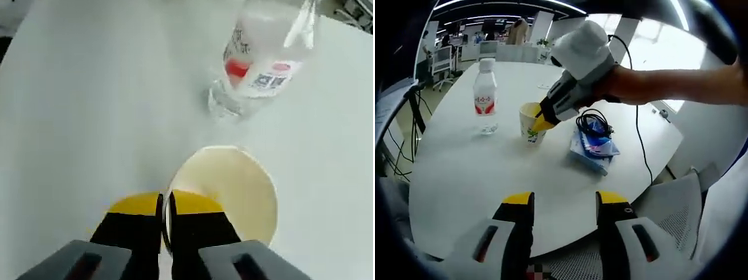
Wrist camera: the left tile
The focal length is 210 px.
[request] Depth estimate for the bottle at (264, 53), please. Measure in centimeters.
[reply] 12.1
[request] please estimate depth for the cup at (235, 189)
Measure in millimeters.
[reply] 125
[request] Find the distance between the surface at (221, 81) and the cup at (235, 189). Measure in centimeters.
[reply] 9.9
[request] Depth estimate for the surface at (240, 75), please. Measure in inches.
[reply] 5.8
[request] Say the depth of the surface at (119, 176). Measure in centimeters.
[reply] 18.4
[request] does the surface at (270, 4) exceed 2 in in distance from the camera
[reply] Yes.
